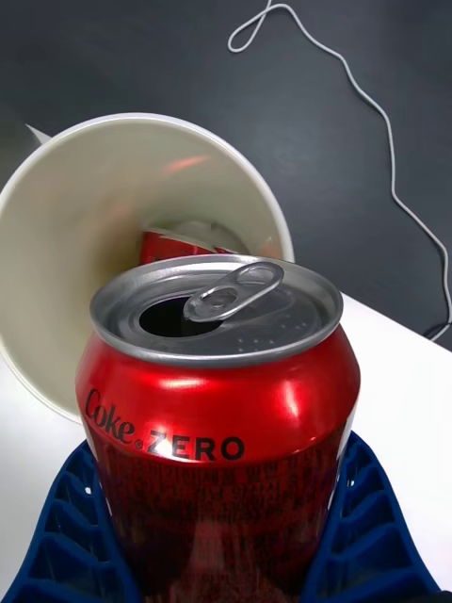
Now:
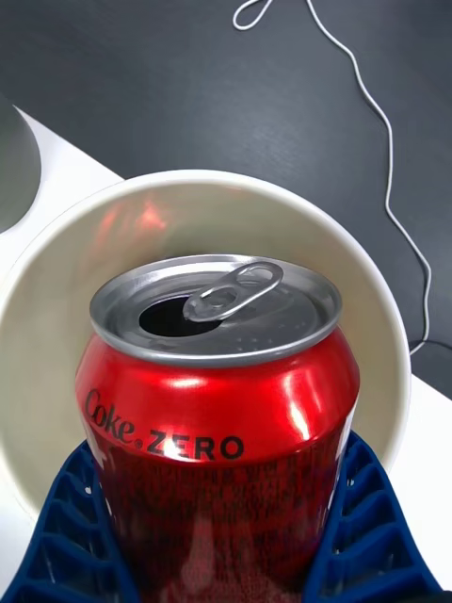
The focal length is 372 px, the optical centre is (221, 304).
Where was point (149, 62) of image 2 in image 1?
[156, 92]
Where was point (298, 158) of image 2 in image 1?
[301, 159]
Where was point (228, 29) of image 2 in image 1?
[223, 52]
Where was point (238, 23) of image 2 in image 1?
[233, 46]
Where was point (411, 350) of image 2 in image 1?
[437, 333]
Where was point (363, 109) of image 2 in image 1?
[359, 106]
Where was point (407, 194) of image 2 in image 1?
[412, 180]
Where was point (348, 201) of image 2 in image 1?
[354, 193]
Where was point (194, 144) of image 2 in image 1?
hidden
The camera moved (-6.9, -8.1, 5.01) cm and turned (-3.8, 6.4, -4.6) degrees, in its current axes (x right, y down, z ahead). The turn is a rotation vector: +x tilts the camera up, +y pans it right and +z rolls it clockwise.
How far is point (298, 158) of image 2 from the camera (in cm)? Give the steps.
Match in image 1: (301, 159)
Lens distortion: small
Corrected for the turn = (301, 159) rotated by (3.8, -6.4, 4.6) degrees = (272, 138)
Disparity in x = 272 - 298 = -26 px
Pixels from centre = 272 - 221 = 51 px
Depth = (focal length * move right - pixels from centre * move ahead) / disparity = (372 * (-6.9) - 51 * 5.01) / (-26) = (-2566.8 - 255.51) / (-26) = -2822.31 / (-26) = 108.6 cm
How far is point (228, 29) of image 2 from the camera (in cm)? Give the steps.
Match in image 1: (223, 52)
Lens distortion: too large to triangulate
Depth: about 105.7 cm
